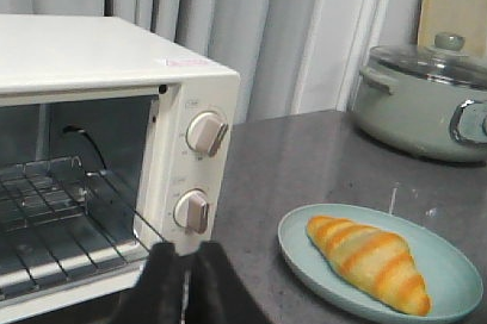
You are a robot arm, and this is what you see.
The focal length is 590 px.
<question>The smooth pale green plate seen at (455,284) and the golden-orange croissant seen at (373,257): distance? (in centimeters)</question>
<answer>Approx. 10.7 cm.</answer>
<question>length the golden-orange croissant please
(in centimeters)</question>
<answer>Approx. 14.0 cm.</answer>
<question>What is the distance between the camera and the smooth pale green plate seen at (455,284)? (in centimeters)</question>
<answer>Approx. 60.7 cm.</answer>
